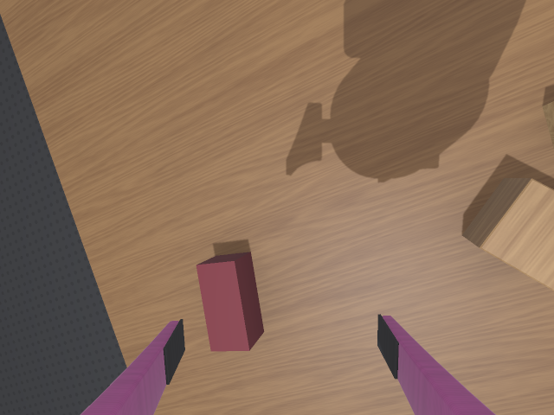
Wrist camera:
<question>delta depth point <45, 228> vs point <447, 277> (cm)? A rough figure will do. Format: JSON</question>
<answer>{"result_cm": 103}</answer>
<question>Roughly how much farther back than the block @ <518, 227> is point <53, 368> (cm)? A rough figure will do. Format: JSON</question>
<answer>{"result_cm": 113}</answer>
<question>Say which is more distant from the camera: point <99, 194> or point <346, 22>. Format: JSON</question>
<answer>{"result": "point <99, 194>"}</answer>
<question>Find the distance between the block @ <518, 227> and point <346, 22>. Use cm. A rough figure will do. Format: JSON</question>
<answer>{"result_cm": 18}</answer>
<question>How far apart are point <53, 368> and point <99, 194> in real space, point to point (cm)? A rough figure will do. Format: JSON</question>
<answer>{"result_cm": 137}</answer>
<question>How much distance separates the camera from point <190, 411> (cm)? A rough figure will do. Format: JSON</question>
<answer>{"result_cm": 33}</answer>
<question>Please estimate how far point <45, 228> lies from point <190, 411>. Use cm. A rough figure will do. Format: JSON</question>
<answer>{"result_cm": 124}</answer>
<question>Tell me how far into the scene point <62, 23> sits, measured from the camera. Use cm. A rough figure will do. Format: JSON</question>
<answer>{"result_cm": 33}</answer>
